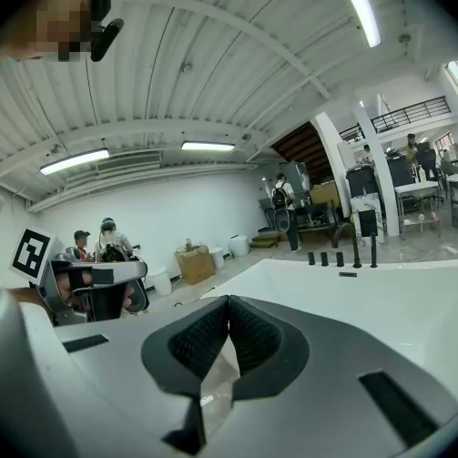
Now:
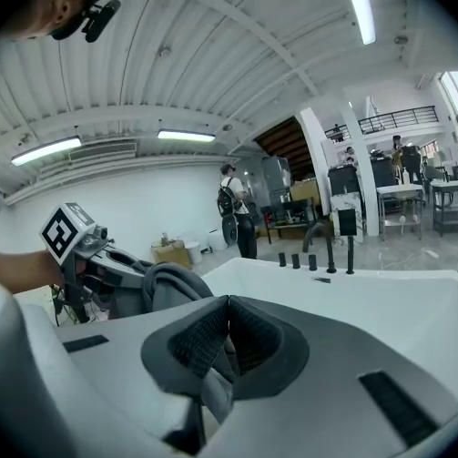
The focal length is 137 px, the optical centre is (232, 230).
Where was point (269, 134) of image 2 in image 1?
[286, 140]
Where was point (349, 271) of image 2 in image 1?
[373, 265]
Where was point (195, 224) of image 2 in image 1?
[217, 230]
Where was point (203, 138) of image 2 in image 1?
[223, 148]
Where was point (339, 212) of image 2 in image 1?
[359, 214]
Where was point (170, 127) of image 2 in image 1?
[193, 138]
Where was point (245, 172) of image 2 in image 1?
[263, 178]
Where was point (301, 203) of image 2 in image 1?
[322, 206]
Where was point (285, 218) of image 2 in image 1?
[306, 221]
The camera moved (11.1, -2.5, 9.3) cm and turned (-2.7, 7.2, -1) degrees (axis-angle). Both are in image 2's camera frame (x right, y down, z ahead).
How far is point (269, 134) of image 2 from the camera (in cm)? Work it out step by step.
Match in image 1: (286, 140)
Lens distortion: too large to triangulate
Depth ~ 320.7 cm
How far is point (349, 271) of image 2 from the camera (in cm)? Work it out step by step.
Match in image 1: (373, 265)
Lens distortion: too large to triangulate
Depth ~ 55.5 cm
